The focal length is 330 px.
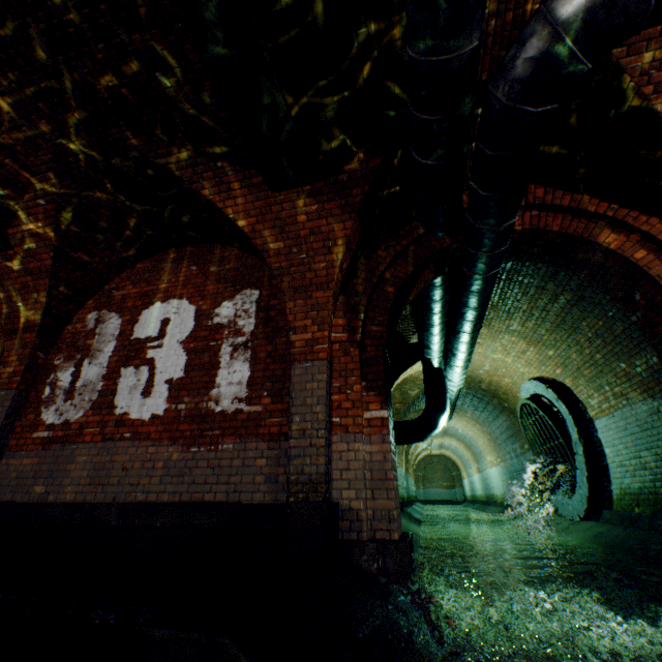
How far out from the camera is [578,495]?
734 centimetres

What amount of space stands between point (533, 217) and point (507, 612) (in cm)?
448

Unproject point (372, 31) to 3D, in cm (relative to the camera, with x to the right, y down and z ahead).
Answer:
(39, -280, 309)

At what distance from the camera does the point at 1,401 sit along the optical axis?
5.12 meters

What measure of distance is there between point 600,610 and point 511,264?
16.2 feet

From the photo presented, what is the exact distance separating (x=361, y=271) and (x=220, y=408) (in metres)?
2.63

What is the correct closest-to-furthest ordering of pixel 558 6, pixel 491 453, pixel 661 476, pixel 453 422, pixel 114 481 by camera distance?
pixel 558 6 < pixel 114 481 < pixel 661 476 < pixel 491 453 < pixel 453 422

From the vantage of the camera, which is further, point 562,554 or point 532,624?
point 562,554

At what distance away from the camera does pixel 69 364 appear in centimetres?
539

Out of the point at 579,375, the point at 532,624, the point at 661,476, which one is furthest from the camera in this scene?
the point at 579,375

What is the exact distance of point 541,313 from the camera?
22.6 feet

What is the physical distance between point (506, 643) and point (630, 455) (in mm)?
5607

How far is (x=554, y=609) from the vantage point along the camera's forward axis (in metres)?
3.14

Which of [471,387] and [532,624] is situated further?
[471,387]

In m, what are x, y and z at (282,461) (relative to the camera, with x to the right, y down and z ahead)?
(-0.56, 1.52, 3.85)

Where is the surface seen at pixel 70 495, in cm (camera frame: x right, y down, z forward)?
(-342, 217, 435)

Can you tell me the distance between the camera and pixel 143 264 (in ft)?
19.8

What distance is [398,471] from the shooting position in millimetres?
17250

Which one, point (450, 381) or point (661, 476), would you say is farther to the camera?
point (450, 381)

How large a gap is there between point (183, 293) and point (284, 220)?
2253 millimetres

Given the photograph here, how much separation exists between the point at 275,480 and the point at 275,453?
291 mm

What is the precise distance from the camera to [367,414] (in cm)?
389

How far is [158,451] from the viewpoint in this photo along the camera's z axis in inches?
170
